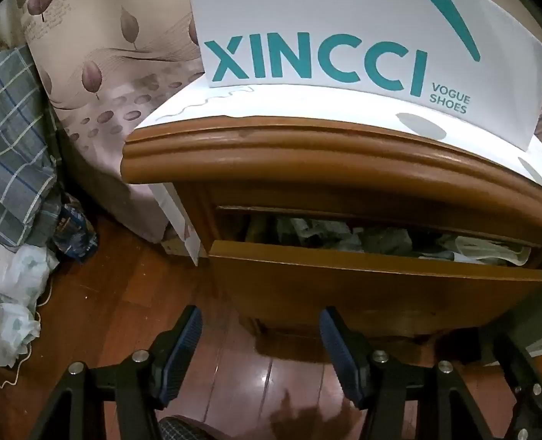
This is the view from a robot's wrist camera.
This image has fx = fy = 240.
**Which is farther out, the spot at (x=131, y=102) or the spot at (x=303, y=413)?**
the spot at (x=131, y=102)

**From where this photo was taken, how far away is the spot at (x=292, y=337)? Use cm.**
Close to 48.4 cm.

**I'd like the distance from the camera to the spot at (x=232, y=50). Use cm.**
That's 17.6 cm.

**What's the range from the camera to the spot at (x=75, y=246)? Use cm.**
I'd estimate 63.8 cm.

